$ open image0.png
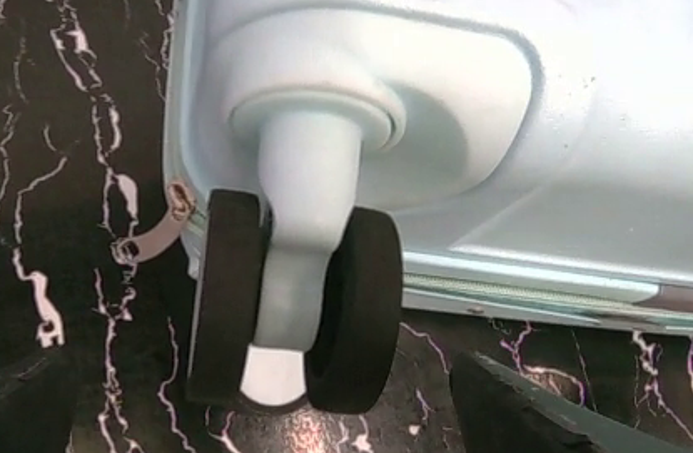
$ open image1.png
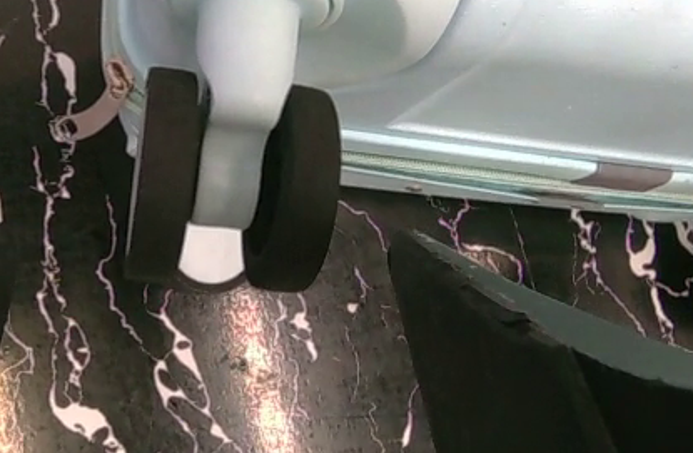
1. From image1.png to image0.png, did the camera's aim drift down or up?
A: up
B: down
A
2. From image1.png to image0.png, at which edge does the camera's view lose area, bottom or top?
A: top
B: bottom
B
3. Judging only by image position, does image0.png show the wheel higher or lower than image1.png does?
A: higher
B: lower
B
